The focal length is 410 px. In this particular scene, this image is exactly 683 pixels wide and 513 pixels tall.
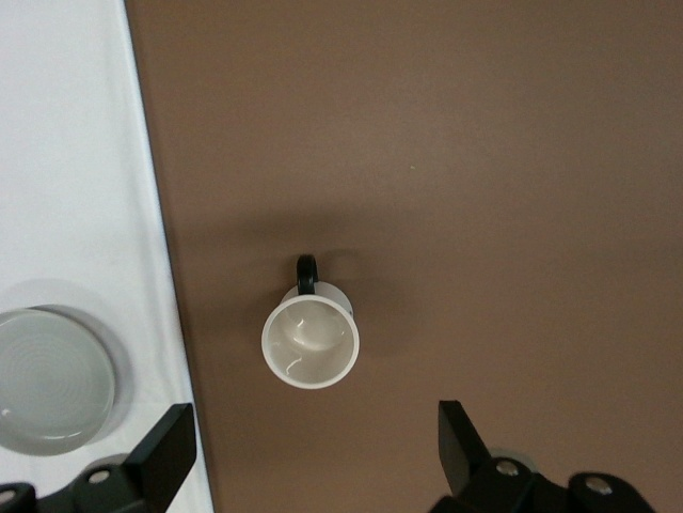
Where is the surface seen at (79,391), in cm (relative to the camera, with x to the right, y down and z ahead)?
(-32.2, 16.2, 49.8)

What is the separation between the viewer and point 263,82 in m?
0.446

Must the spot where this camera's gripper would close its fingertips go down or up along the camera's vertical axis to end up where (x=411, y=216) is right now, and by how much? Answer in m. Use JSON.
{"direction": "up", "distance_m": 0.107}

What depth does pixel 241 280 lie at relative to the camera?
0.482 m

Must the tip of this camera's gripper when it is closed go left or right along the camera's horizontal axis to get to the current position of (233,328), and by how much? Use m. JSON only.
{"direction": "left", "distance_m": 0.122}

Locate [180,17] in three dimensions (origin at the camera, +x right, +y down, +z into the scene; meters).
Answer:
(-0.174, -0.256, 0.436)

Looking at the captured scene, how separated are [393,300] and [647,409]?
34.1cm

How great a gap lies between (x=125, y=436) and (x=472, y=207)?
507mm

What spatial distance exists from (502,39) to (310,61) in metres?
0.205

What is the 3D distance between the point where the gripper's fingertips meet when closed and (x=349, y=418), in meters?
0.371

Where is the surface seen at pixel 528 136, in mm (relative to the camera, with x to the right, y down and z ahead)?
(203, -134, 451)

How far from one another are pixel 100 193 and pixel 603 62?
57.1cm

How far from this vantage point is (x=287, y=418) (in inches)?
20.05

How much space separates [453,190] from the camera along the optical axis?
0.462 meters

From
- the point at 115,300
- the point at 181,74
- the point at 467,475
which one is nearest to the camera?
the point at 467,475

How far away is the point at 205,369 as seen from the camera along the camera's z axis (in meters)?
0.500

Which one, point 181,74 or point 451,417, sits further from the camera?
point 181,74

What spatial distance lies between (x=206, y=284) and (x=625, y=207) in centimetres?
48.8

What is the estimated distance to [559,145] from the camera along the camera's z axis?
45.2 cm

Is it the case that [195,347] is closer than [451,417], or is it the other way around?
[451,417]

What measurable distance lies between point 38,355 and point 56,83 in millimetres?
315

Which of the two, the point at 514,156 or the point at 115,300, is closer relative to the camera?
the point at 514,156

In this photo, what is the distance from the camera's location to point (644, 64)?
1.432ft

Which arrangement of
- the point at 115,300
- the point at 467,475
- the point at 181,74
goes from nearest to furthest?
1. the point at 467,475
2. the point at 181,74
3. the point at 115,300

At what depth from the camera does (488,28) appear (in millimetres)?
433

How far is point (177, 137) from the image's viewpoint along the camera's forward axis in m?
0.456

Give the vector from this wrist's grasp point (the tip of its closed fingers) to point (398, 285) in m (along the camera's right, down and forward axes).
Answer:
(0.074, -0.028, 0.317)
